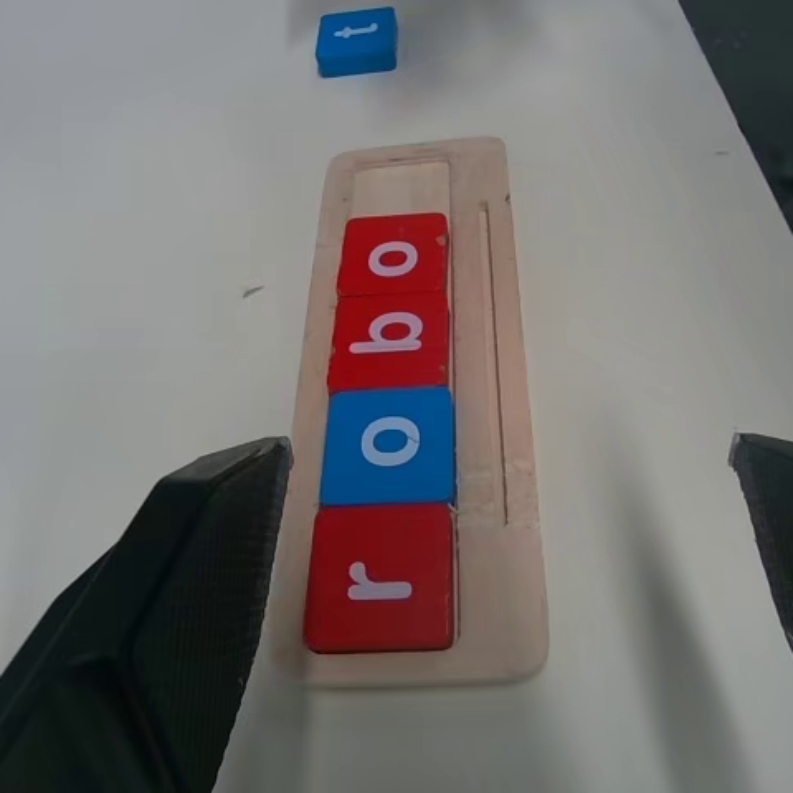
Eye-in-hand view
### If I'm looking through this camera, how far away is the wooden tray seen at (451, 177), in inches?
7.8 inches

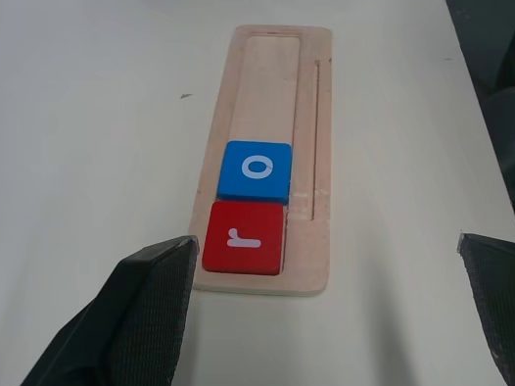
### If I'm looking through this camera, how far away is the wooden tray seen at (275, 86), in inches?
7.7 inches

